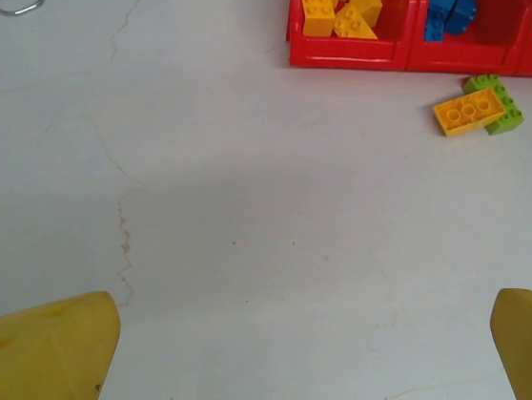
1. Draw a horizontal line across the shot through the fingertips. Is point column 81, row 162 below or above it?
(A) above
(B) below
(A) above
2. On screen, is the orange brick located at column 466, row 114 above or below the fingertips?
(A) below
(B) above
(B) above
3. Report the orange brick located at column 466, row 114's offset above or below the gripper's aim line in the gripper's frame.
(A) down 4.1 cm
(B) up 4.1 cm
(A) down 4.1 cm
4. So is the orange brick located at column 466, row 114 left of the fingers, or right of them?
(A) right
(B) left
(A) right
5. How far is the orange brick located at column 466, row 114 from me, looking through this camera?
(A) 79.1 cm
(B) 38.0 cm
(B) 38.0 cm
